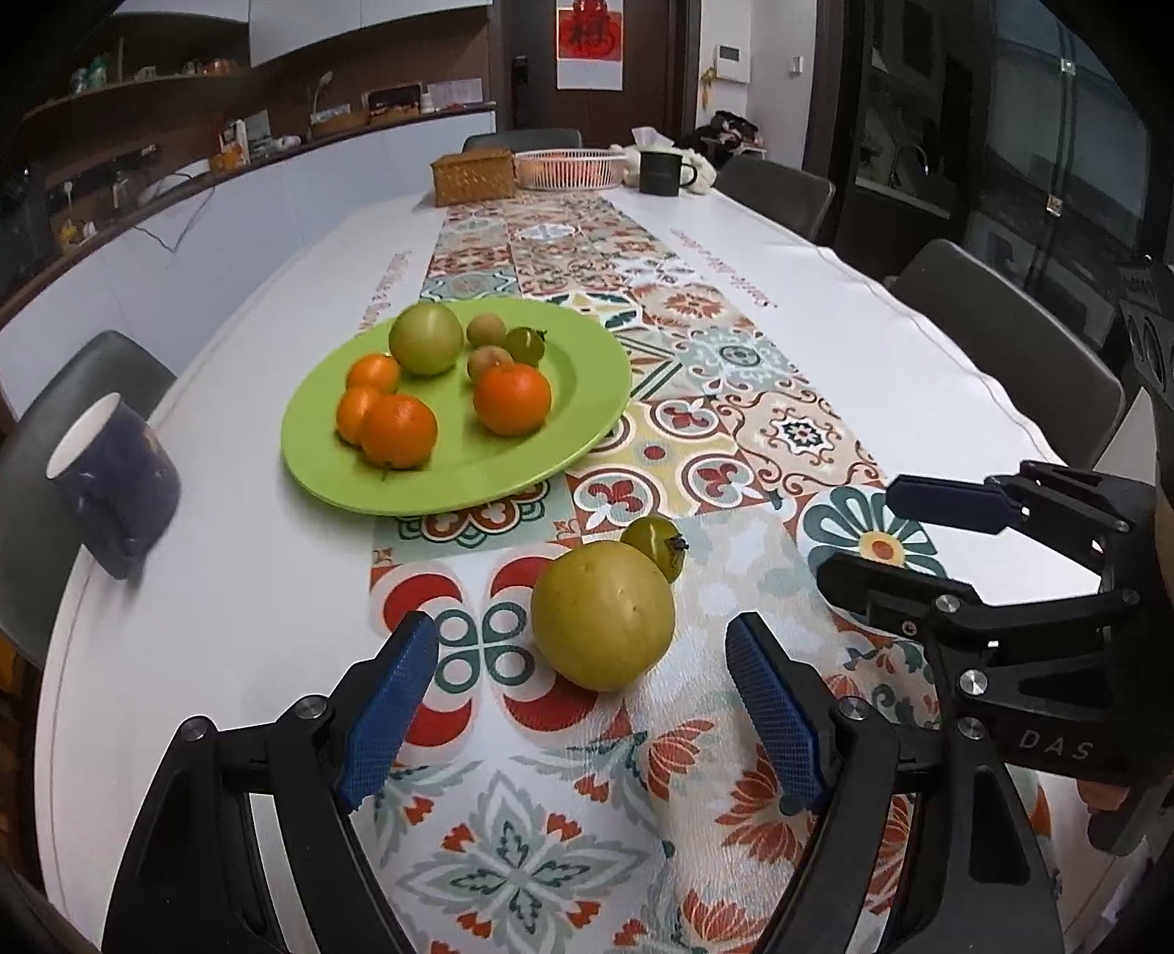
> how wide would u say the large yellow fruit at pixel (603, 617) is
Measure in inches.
1.8 in
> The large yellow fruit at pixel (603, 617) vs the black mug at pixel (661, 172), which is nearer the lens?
the large yellow fruit
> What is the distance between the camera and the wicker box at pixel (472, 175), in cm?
67.9 cm
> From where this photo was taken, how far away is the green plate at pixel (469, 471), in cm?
21.2 cm
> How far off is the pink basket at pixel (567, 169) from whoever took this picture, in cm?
73.5 cm
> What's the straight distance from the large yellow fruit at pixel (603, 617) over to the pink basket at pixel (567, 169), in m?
0.924 m
